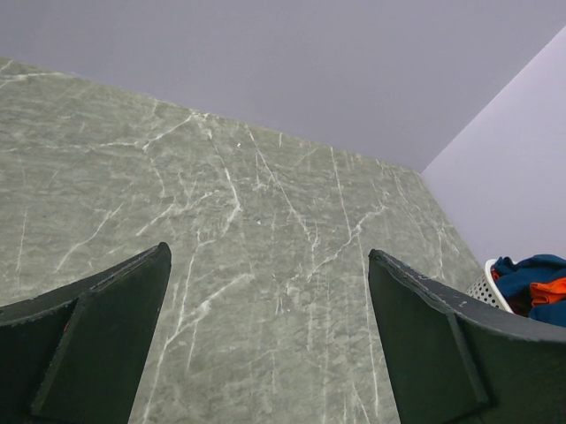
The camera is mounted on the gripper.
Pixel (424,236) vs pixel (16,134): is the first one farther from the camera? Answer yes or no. Yes
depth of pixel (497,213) ~33.7 inches
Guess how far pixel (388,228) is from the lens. ~29.8 inches
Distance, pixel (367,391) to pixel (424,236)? ~17.9 inches
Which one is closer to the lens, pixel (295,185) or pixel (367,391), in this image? Pixel (367,391)
